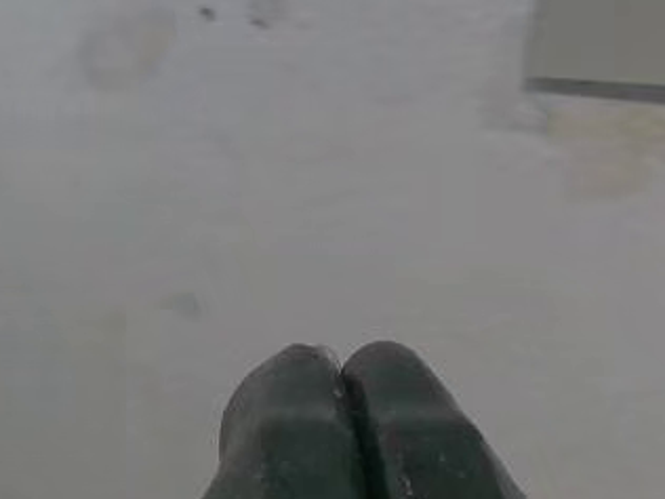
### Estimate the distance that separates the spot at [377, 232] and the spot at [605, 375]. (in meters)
0.143 m

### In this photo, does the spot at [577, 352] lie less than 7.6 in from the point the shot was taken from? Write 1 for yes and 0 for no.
0

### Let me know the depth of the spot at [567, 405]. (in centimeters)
47.1 cm

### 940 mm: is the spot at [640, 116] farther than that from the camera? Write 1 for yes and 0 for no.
0

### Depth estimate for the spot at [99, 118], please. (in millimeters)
547 mm

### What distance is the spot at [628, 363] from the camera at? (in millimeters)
450 mm

